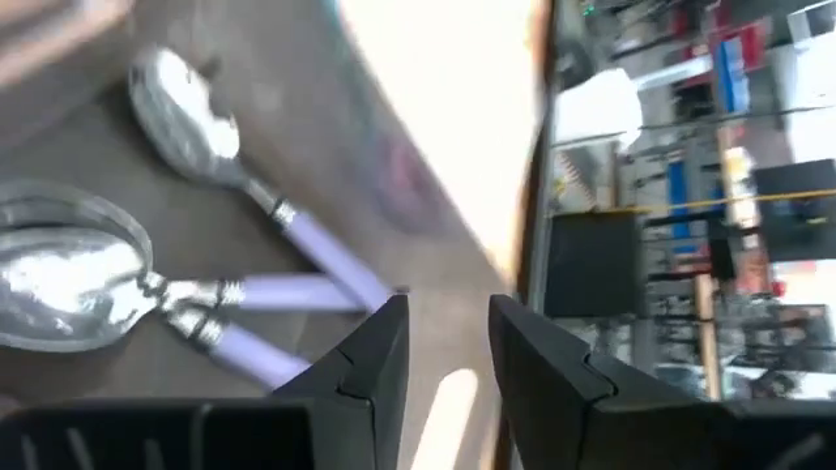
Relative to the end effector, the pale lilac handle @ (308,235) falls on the left.
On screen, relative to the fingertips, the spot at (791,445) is lower.
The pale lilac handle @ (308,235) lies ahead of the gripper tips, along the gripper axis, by 105 mm.
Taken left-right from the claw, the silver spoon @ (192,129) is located 101 mm left.
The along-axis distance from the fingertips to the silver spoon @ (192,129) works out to 77 mm.
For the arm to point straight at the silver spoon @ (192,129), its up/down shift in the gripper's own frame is 37 mm up.
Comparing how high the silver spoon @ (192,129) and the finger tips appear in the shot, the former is higher.
